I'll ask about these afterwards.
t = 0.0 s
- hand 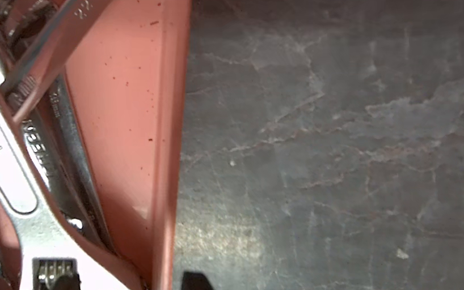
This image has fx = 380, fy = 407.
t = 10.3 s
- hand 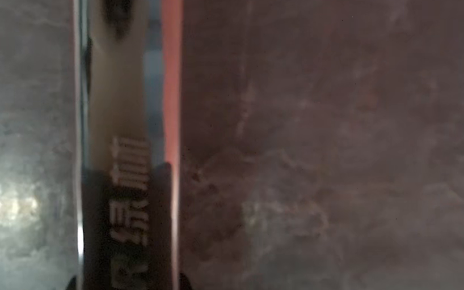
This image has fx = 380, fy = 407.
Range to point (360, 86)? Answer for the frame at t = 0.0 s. 21.2 centimetres.
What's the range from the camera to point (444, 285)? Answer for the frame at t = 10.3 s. 12.0 centimetres.
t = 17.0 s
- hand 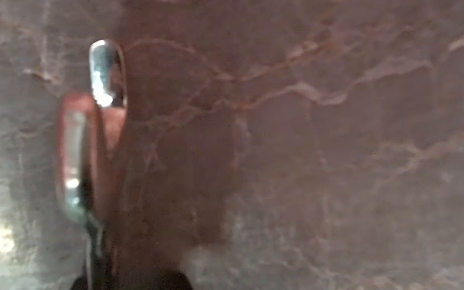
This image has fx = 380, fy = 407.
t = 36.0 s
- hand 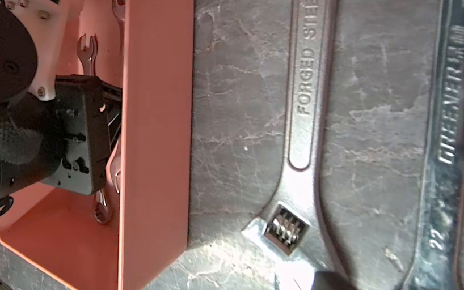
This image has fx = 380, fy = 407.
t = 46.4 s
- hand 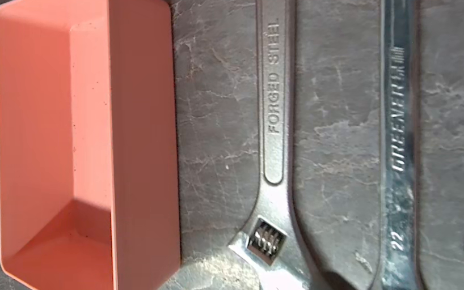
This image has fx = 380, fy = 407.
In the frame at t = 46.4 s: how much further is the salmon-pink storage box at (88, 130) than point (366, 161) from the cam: 11.3 centimetres.
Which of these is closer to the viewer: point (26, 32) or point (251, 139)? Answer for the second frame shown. Point (26, 32).
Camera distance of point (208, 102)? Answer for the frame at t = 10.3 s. 8.7 centimetres.
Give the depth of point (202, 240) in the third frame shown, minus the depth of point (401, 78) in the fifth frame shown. -14.4 centimetres.
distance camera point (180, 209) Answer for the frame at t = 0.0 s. 21.7 centimetres.
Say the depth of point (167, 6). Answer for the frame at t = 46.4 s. 30.5 centimetres.
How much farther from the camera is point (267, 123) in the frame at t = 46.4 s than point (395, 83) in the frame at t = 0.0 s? 6.6 centimetres.
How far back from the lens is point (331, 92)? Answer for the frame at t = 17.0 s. 9.7 centimetres.
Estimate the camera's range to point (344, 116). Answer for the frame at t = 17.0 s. 10.0 centimetres.
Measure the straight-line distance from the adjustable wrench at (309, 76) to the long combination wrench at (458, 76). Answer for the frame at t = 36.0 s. 7.0 centimetres.
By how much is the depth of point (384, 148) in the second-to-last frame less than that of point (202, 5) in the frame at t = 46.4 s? 5.2 centimetres.
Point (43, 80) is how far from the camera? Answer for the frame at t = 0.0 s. 15.9 centimetres.
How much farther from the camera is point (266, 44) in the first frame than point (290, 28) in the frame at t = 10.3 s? 11.6 centimetres.
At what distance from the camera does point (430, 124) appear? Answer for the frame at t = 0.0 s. 22.2 centimetres.
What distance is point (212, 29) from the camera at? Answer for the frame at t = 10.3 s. 8.1 centimetres.
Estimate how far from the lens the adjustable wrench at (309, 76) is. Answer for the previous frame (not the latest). 25.5 centimetres.
